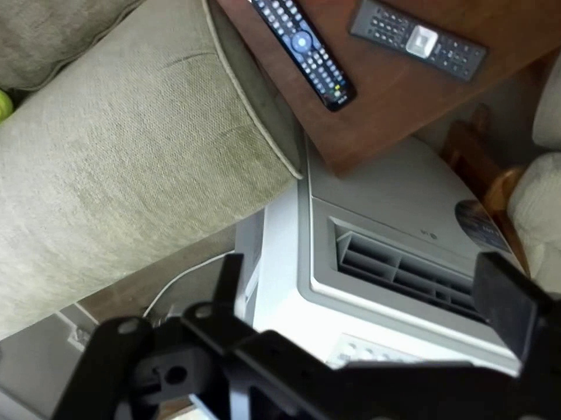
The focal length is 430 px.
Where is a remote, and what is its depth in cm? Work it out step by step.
Pixel: (300, 47)
Endpoints: (290, 57), (318, 37)
Span in pixels = sqrt((318 - 290)^2 + (57 - 37)^2) = 34 px
True span: about 4.5 cm
Depth = focal length * true span / span in pixels = 430 * 4.5 / 34 = 56.9 cm
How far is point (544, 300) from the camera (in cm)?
12.5
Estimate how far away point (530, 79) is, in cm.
114.4
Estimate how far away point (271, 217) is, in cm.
69.5
